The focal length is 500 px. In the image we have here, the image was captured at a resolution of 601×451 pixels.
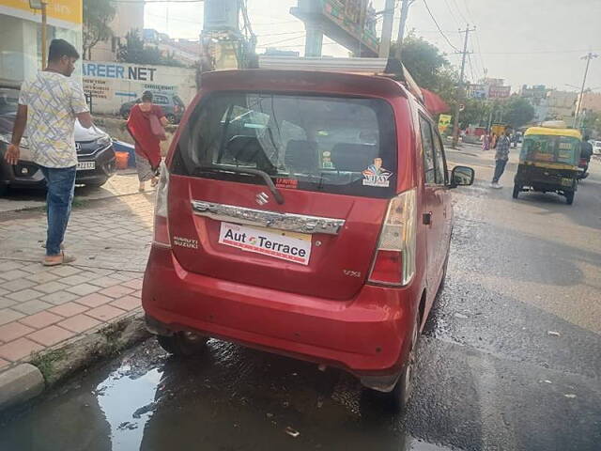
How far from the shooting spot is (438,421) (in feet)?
9.33

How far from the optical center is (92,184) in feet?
26.1

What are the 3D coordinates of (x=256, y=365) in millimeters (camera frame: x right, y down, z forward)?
(-290, 933, 3299)

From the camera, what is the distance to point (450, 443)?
2648mm

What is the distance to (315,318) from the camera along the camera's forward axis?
242 centimetres

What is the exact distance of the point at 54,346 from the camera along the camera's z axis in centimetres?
307

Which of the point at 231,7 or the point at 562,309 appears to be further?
the point at 231,7

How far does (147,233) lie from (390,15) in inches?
627

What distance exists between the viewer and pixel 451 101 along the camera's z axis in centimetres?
4778

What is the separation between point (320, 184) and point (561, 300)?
398cm

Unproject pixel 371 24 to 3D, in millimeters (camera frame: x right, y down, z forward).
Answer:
(3669, -10376, 25703)

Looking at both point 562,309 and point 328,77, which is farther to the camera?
point 562,309

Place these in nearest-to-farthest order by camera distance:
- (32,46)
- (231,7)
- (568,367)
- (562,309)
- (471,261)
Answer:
(568,367), (562,309), (471,261), (231,7), (32,46)

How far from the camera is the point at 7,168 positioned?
661 cm

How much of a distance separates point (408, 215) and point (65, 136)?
126 inches

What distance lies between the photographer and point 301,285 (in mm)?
2484

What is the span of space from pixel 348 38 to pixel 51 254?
62.2ft

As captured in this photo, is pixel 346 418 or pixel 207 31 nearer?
pixel 346 418

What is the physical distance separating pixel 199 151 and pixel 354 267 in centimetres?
112

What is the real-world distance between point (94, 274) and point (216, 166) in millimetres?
2260

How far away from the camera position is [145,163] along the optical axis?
27.7ft

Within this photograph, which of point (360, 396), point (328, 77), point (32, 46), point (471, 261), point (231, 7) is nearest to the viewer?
point (328, 77)

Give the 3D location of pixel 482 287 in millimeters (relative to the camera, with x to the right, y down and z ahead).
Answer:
(2014, 692, 5504)
